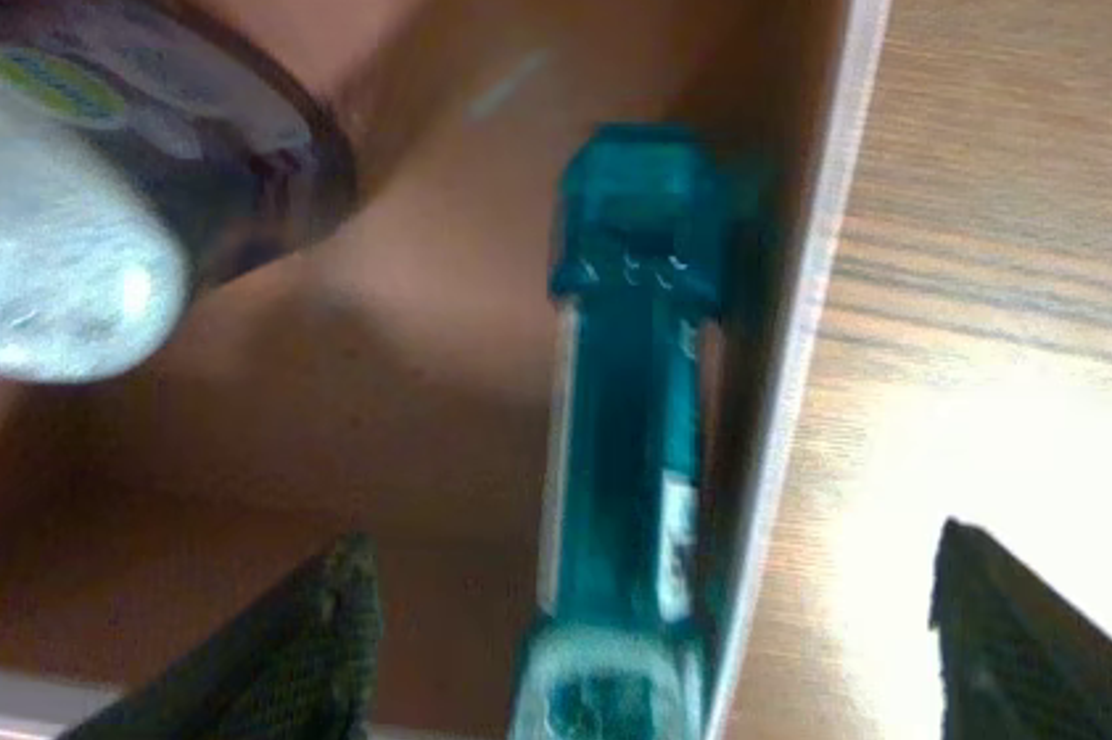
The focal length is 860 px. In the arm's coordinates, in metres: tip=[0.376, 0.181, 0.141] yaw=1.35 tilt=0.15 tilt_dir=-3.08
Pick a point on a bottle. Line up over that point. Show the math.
Bottle: pixel (59, 165)
Spot straight below the gripper: (639, 357)
Gap right in the picture ≈ -0.094 m
Gap up in the picture ≈ 0.036 m
Picture right, in the arm's axes = (cos(yaw), sin(yaw)) = (cos(1.35), sin(1.35)) = (0.219, 0.976)
Picture up, in the arm's axes = (-sin(yaw), cos(yaw)) = (-0.976, 0.219)
Move = gap right × picture right + gap up × picture up = -0.094 × (0.219, 0.976) + 0.036 × (-0.976, 0.219) = (-0.056, -0.084) m
New position = tip + move = (0.376, 0.181) + (-0.056, -0.084) = (0.320, 0.097) m
Length of the move = √((-0.056)² + (-0.084)²) = 0.101 m
Lined up to begin with (within 0.02 m)? 0.101 ≥ 0.02, so no
